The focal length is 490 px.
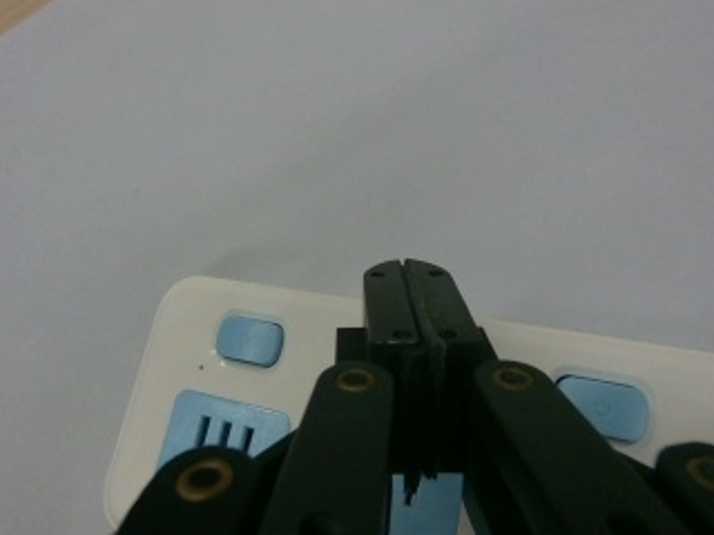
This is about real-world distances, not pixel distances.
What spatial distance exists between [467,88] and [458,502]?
13.6cm

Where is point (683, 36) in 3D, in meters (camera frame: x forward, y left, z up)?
(0.154, -0.106, 0.075)

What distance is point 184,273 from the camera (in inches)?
6.99

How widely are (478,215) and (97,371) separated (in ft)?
0.473

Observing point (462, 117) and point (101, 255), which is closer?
point (462, 117)

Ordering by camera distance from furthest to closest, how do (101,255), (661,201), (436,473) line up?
(101,255) → (661,201) → (436,473)

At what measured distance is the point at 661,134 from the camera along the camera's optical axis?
0.482ft

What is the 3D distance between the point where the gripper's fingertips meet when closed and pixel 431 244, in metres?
0.047

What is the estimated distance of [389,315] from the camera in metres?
0.085

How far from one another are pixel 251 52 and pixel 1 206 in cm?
12.9

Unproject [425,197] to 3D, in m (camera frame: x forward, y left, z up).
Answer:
(0.162, -0.023, 0.023)

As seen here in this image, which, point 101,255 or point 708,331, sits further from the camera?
point 101,255

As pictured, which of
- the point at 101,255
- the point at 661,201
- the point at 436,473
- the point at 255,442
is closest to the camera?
the point at 436,473

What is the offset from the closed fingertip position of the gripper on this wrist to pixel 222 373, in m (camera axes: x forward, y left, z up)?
(0.015, 0.047, -0.020)

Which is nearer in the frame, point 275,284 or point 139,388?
point 139,388

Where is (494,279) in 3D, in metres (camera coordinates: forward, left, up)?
(0.147, -0.042, -0.004)

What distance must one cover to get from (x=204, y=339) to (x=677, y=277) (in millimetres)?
133

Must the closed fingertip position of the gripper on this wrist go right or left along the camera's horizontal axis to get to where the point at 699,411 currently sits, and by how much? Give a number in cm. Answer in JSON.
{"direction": "right", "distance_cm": 6.0}

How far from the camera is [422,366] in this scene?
0.077 m

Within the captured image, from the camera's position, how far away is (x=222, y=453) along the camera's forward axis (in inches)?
2.35

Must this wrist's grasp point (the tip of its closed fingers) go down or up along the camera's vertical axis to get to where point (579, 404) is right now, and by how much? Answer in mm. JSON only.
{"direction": "down", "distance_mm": 22}

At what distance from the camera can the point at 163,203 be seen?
0.190m

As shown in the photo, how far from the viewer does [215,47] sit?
0.685 ft

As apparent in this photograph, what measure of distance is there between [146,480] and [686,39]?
8.21 inches

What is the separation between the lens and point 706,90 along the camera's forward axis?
14.7cm

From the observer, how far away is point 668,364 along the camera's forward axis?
0.335 ft
